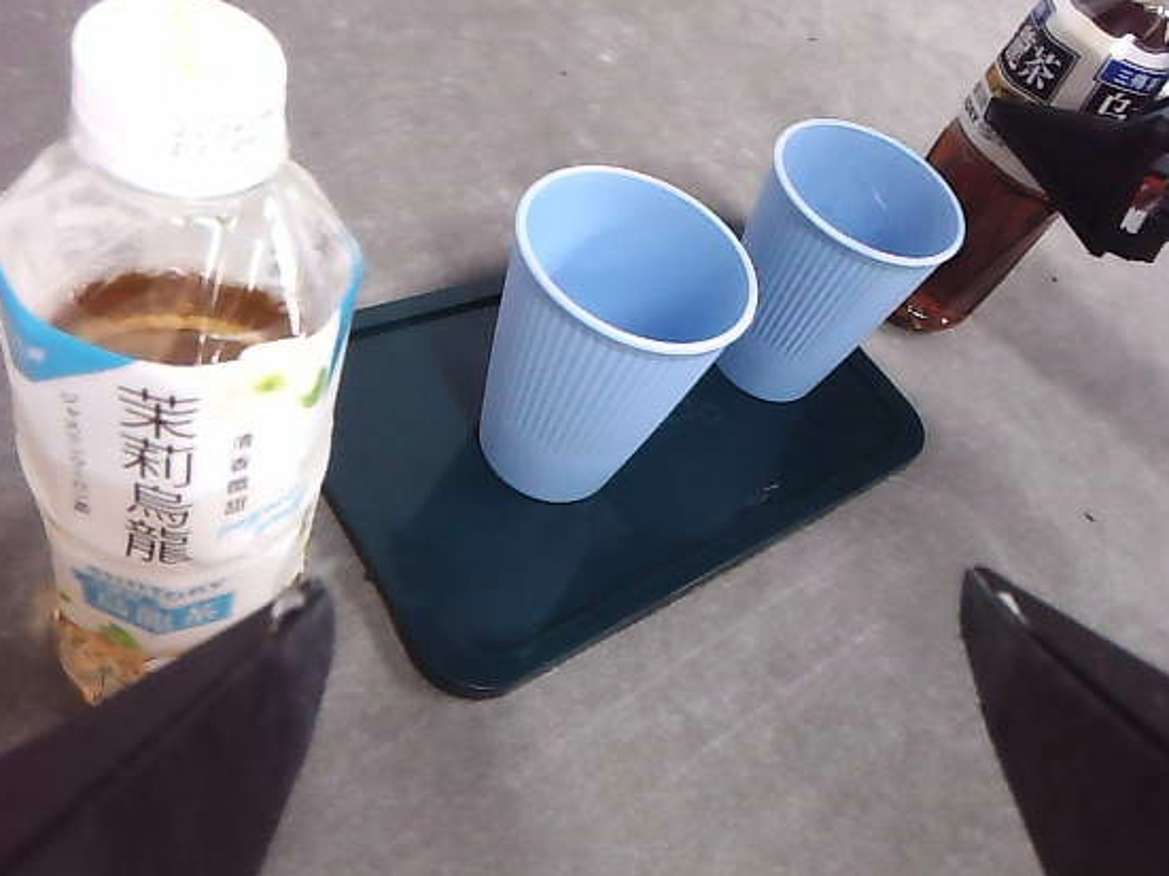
Operator: If the bottle at (175, 272) were pushed toward the left edge of the photo, would it get horizontally farther from the blue cup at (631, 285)?
Robot: yes
Operator: In this frame rotated by 180 degrees, is the blue cup to the left or right of the cap at (179, 77)?
Robot: left
Operator: If each had a box made to fit it snugly and you swapped their boxes, which would not fit in its new box, the blue cup or the cap at (179, 77)?
Robot: the blue cup
Operator: If this image loads line by line from the top down, which of the blue cup or the cap at (179, 77) appears on screen first?
Robot: the cap
Operator: Held at the same distance in front of a wrist camera, which would block less of the view, the cap at (179, 77) or the blue cup?
Robot: the cap
